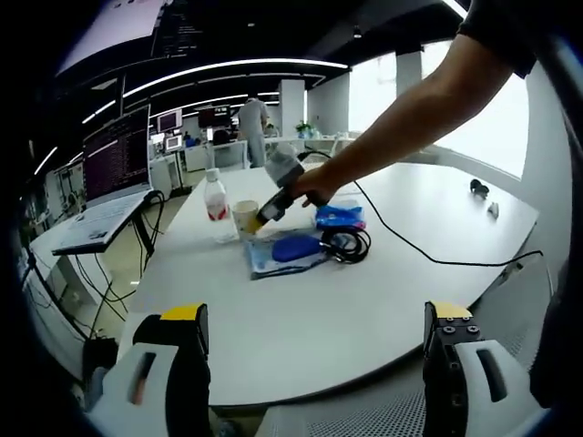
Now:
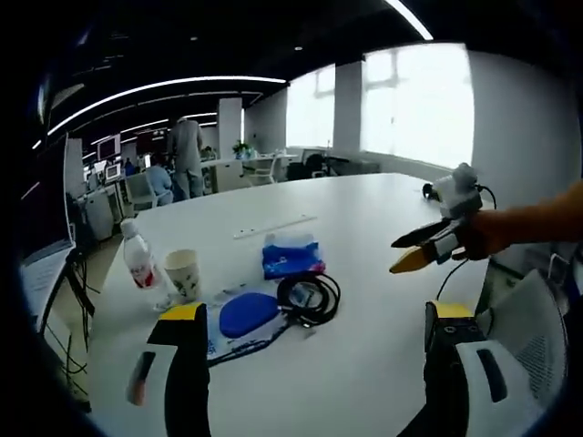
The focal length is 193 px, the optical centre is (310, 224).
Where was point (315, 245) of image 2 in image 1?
[359, 209]
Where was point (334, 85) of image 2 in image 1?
[396, 73]
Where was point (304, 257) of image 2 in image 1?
[349, 216]
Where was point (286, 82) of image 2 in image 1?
[348, 67]
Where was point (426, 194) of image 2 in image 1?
[473, 188]
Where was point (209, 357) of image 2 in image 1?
[258, 271]
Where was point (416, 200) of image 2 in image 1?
[463, 193]
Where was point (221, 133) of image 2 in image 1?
[284, 112]
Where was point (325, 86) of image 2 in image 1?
[387, 73]
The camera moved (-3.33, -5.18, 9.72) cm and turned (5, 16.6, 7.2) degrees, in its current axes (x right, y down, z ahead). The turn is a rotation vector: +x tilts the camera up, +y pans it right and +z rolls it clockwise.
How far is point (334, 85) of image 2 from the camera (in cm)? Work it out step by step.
Match in image 1: (396, 73)
Lens distortion: too large to triangulate
Depth ≈ 275.9 cm
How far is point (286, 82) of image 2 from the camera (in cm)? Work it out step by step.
Match in image 1: (348, 67)
Lens distortion: too large to triangulate
Depth ≈ 369.1 cm
